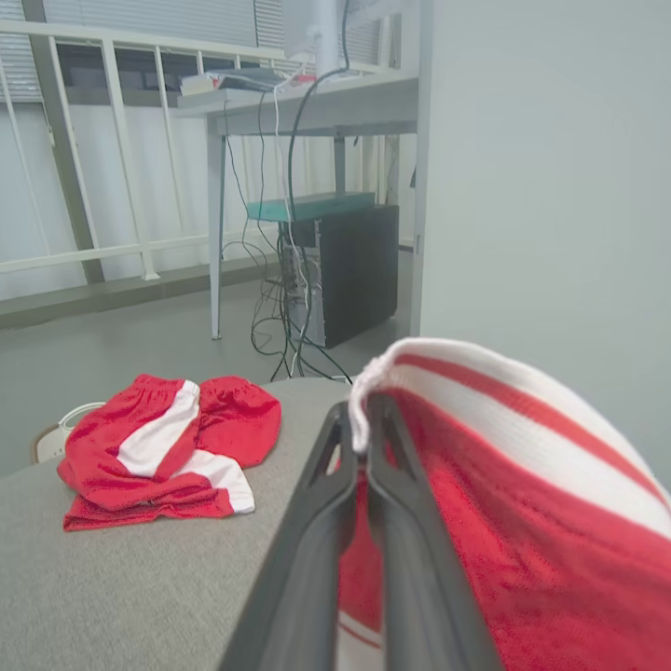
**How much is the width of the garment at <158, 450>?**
7.0 in.

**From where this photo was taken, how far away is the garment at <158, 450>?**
15.3 in.

